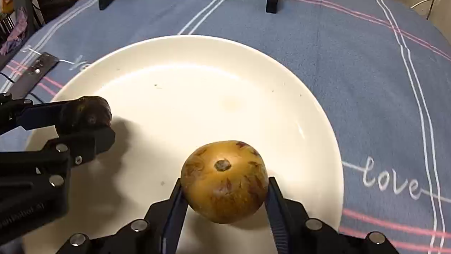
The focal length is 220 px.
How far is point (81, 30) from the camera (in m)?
0.299
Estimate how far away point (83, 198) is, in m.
0.142
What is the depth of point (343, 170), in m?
0.154
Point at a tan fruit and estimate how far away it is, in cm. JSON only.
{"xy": [225, 180], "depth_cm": 9.7}
